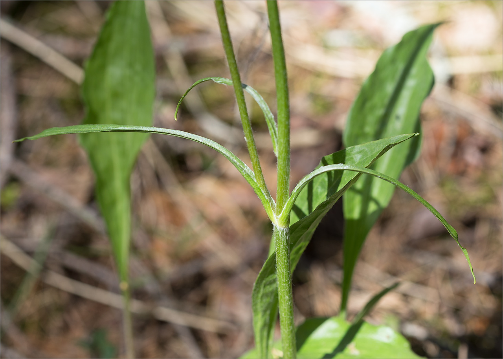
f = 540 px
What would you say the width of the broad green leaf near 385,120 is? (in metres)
About 0.028 metres.
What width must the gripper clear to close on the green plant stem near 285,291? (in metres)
About 0.004 metres.
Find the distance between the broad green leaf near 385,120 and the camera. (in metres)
About 0.198 metres.
